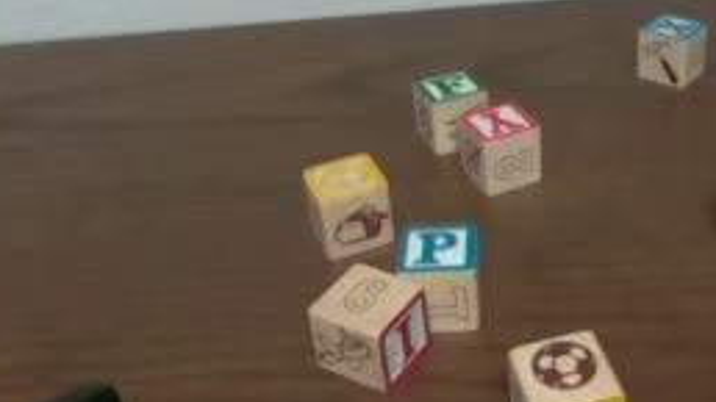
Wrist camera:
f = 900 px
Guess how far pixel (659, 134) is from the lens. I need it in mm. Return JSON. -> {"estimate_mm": 447}
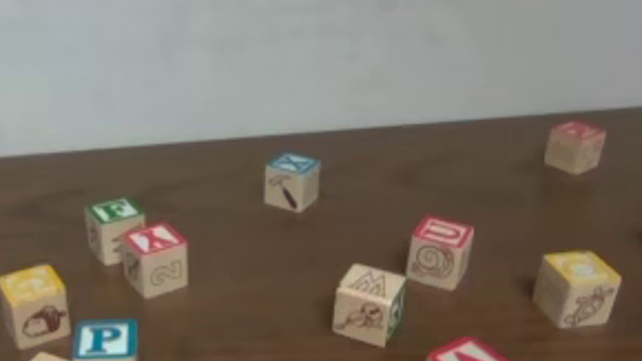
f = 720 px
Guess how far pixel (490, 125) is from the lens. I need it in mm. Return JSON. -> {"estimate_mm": 695}
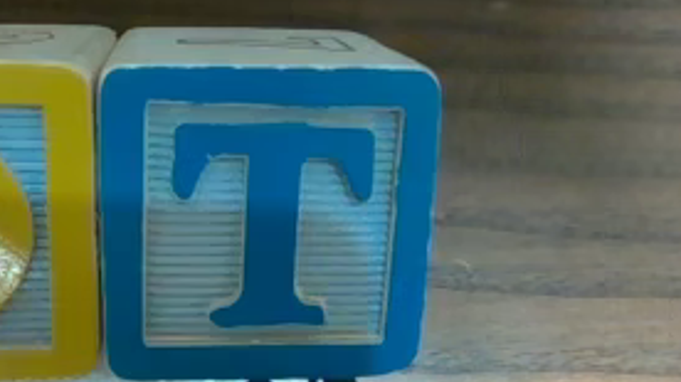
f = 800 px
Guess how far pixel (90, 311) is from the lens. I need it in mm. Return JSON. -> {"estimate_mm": 71}
